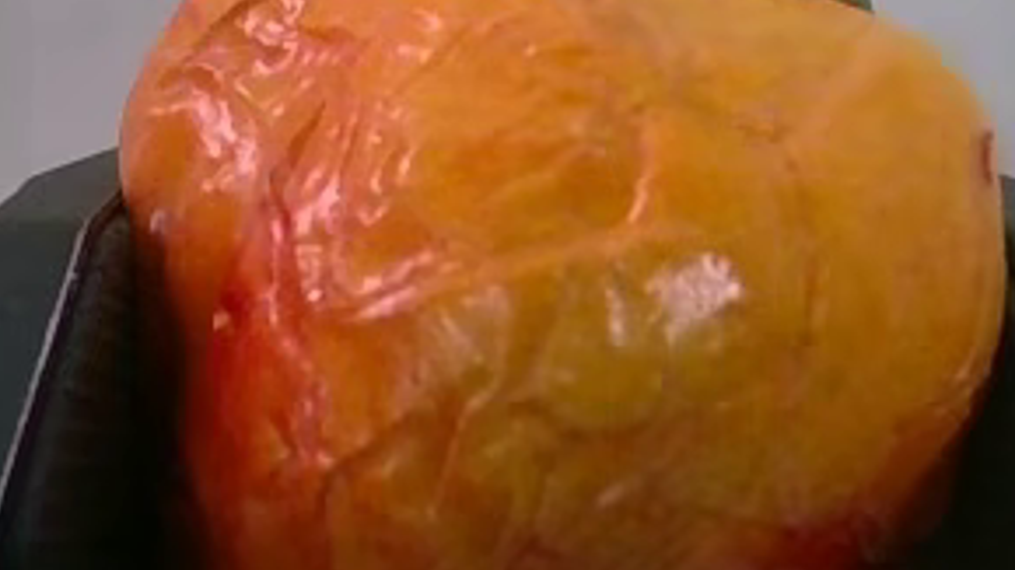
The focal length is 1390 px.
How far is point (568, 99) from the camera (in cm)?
6.8
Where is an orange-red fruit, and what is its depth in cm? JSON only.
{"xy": [572, 246], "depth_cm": 6.3}
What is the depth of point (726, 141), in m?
0.07
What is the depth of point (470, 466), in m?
0.06
